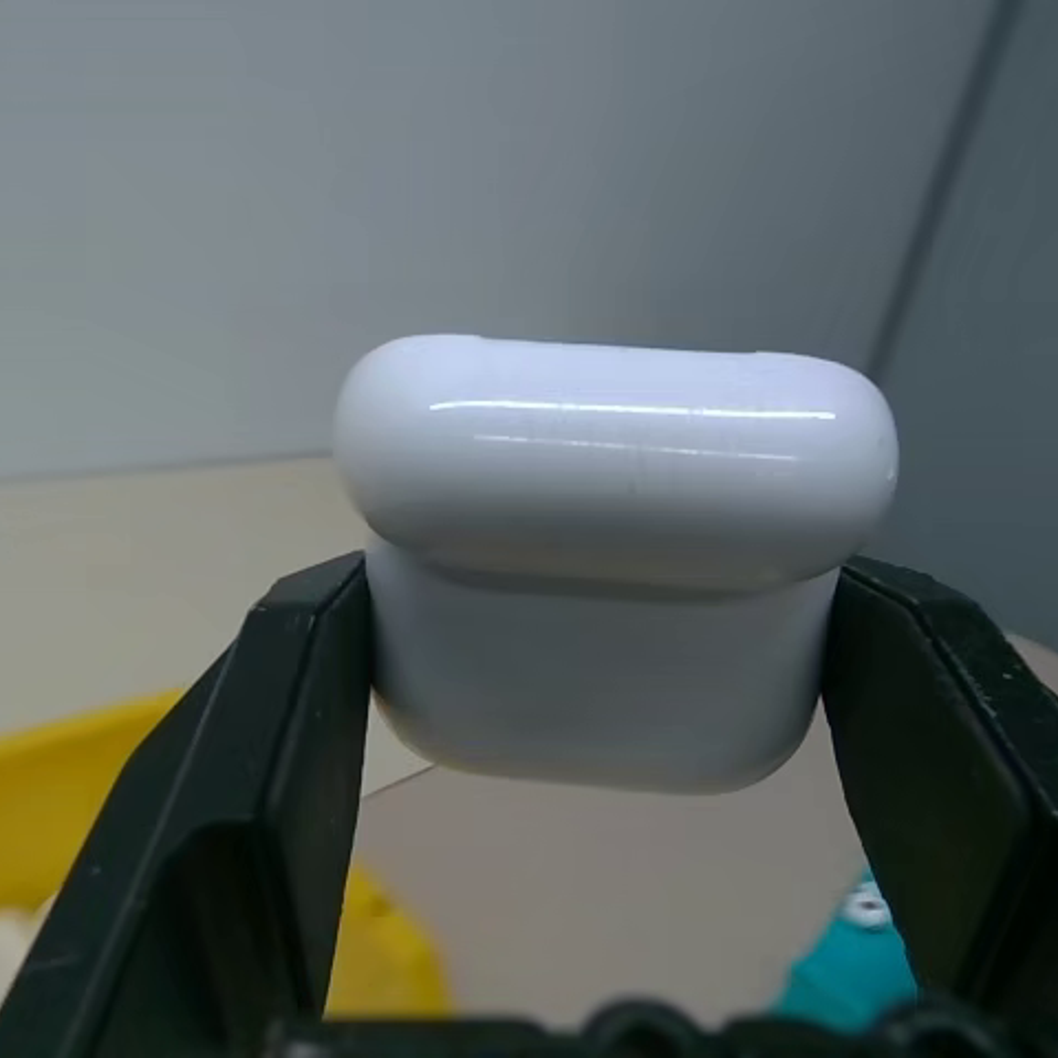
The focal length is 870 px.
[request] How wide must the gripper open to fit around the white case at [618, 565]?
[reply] Approx. 4.7 cm.
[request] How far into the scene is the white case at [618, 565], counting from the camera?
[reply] Approx. 7.9 cm.
